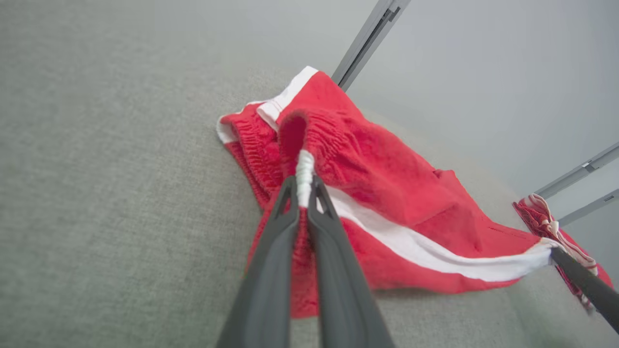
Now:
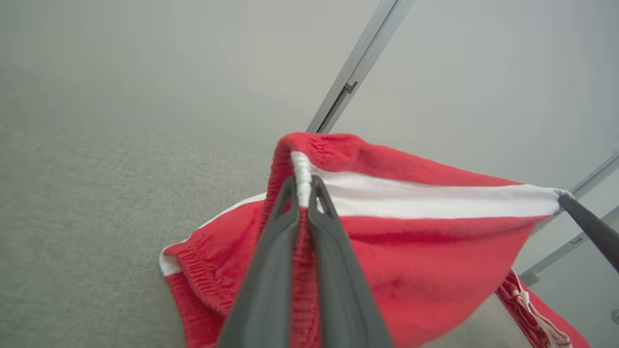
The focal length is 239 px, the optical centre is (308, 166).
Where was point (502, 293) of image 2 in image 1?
[531, 223]
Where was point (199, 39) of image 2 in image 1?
out of view
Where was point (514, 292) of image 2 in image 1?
[544, 221]
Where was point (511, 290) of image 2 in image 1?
[541, 220]
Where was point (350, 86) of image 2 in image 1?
[391, 12]
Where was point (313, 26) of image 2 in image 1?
out of view
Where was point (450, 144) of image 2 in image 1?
[491, 86]
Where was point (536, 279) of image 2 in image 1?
hidden
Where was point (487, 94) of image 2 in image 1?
[541, 28]
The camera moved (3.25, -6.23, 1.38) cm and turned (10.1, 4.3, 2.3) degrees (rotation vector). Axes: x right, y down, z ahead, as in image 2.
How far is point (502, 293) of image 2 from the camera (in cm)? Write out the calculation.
In image 1: (531, 223)
Lens distortion: too large to triangulate
Estimated depth: about 38.0 cm
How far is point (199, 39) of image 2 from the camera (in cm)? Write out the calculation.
In image 1: out of view, so can't triangulate
Estimated depth: about 51.5 cm
